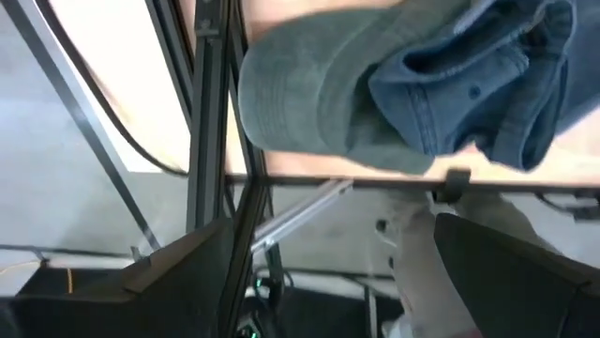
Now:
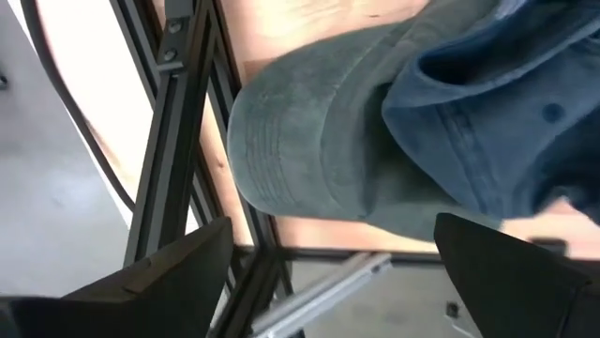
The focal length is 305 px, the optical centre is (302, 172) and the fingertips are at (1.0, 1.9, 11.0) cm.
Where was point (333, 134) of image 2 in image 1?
[331, 93]
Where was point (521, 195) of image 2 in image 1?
[449, 142]
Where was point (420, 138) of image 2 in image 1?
[392, 101]
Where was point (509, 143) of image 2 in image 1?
[447, 109]
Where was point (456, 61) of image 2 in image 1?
[424, 56]
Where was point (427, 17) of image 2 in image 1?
[408, 15]
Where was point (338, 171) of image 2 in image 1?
[333, 121]
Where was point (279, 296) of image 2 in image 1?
[268, 213]
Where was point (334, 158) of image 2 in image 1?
[330, 111]
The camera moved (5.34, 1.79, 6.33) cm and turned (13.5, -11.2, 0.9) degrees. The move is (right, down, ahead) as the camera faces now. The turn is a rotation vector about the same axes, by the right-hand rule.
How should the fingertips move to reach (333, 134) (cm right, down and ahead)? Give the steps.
In image 1: (331, 93)
Lens distortion: small
Without the rotation = (331, 93) rotated by (-13.5, 11.2, -0.9) degrees = (391, 164)
Disparity in x = 391 - 333 = 58 px
Pixels from centre = 391 - 302 = 89 px
Depth = (focal length * move right - pixels from centre * move ahead) / disparity = (305 * 5.34 - 89 * 6.33) / 58 = (1628.7 - 563.37) / 58 = 1065.33 / 58 = 18.4 cm
Right of the camera = (x - centre x) * depth / focal length = (333 - 302) * 18.4 / 305 = 1.9 cm
Down from the camera = (y - centre y) * depth / focal length = (134 - 172) * 18.4 / 305 = -2.3 cm
From the fingertips = (right, down, depth) - fingertips = (1.9, -2.3, 18.4) - (1.0, 1.9, 11.0) = (0.9, -4.2, 7.4) cm
Between the fingers? no
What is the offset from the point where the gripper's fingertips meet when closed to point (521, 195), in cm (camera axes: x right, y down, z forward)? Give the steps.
In image 1: (449, 142)
Lens distortion: small
Without the rotation = (449, 142) rotated by (-13.5, 11.2, -0.9) degrees = (532, 212)
Disparity in y = 212 - 195 = 17 px
Pixels from centre = 212 - 172 = 40 px
Depth = (focal length * move down - pixels from centre * move ahead) / disparity = (305 * 1.79 - 40 * 6.33) / 17 = (545.95 - 253.2) / 17 = 292.75 / 17 = 17.2 cm
Right of the camera: about 12.6 cm
Down from the camera: about 1.3 cm
From the fingertips = (right, down, depth) - fingertips = (12.6, 1.3, 17.2) - (1.0, 1.9, 11.0) = (11.6, -0.6, 6.2) cm
Between the fingers? no
